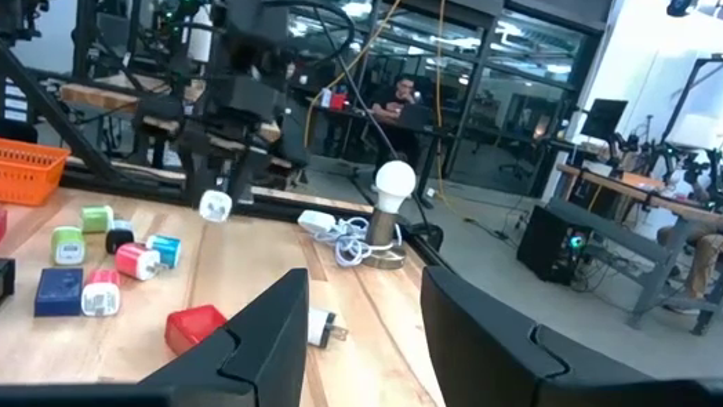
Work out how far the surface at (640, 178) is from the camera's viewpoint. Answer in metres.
3.08 m
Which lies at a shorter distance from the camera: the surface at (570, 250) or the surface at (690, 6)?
The surface at (570, 250)
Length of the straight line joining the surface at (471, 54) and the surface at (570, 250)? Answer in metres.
2.06 m
